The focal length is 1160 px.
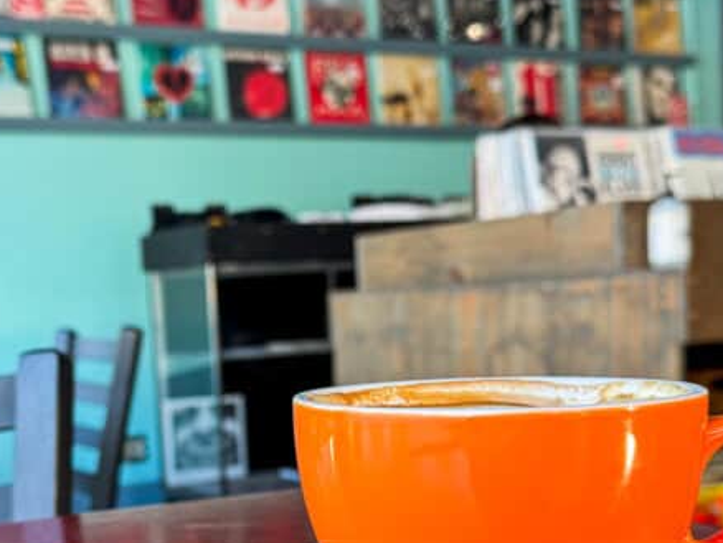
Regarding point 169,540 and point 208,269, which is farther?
point 208,269

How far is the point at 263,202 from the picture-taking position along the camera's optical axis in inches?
183

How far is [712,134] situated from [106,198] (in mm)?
2324

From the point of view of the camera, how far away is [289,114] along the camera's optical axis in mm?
4693

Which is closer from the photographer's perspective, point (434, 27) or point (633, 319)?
point (633, 319)

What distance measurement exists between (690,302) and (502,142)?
2.77 feet

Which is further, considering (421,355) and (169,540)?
(421,355)

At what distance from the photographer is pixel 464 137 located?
5099 mm

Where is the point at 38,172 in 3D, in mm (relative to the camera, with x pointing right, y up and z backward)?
(-1178, 361, -4220)

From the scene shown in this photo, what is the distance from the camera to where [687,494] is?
14.7 inches

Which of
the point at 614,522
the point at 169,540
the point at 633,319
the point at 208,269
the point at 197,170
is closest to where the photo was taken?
the point at 614,522

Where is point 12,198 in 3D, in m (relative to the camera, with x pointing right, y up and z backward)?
(-1.26, 0.26, -4.17)

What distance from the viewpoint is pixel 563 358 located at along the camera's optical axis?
2.16 metres

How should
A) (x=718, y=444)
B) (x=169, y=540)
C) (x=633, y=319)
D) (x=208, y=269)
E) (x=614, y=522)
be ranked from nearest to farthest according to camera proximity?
1. (x=614, y=522)
2. (x=718, y=444)
3. (x=169, y=540)
4. (x=633, y=319)
5. (x=208, y=269)

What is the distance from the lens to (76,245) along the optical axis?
169 inches

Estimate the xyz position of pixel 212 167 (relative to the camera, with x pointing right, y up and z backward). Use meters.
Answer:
(-0.58, 0.40, -4.54)

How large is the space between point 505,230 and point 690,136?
69 cm

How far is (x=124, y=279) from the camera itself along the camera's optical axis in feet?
14.4

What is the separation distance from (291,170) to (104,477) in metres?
3.18

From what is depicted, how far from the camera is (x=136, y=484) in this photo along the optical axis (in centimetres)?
426

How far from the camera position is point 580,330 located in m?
2.13

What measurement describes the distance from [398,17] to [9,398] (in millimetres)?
4187

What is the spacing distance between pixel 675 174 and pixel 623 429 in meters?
2.43
